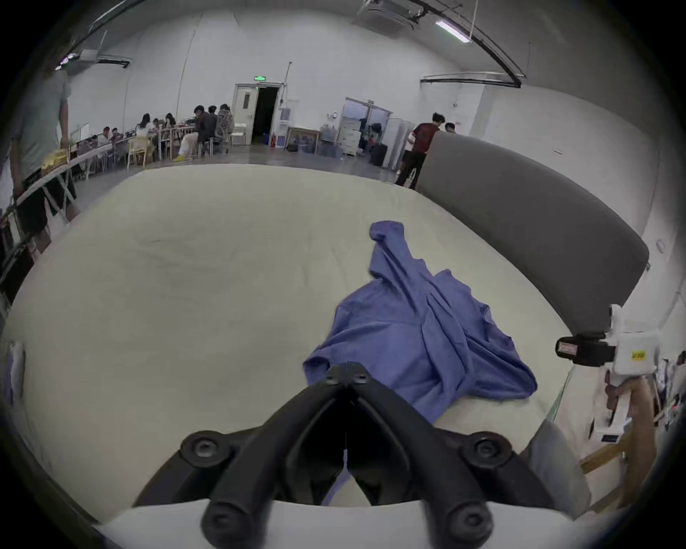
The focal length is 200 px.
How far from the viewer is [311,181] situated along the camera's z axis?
91.9 centimetres

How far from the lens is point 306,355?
0.847ft

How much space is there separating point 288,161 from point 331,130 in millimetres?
2511

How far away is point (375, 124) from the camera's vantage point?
6003 mm

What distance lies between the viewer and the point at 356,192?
92.2 centimetres

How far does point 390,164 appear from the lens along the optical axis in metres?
6.023

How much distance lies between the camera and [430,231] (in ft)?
2.462

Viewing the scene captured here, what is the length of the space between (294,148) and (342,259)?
622.6 cm

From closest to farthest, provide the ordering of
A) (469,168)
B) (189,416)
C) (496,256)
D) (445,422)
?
(189,416), (445,422), (496,256), (469,168)

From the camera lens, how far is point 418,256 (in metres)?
0.554

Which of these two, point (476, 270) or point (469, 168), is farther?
point (469, 168)

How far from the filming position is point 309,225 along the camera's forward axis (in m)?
0.546

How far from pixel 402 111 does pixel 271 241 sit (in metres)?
8.035

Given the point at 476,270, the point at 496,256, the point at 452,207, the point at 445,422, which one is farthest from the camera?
the point at 452,207

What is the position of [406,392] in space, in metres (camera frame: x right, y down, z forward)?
(0.084, 0.156, 0.235)

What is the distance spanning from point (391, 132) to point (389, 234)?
22.914ft

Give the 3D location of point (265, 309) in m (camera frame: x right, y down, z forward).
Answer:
(-0.121, 0.053, 0.299)

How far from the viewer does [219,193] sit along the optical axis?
61.0 centimetres

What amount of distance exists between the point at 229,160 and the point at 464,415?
4.711 metres

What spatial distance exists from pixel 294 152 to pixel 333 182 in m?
5.204

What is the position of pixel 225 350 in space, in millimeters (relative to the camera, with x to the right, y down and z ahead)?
(-156, 100, 231)

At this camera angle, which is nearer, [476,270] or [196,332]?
[196,332]

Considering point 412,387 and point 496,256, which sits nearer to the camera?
point 412,387
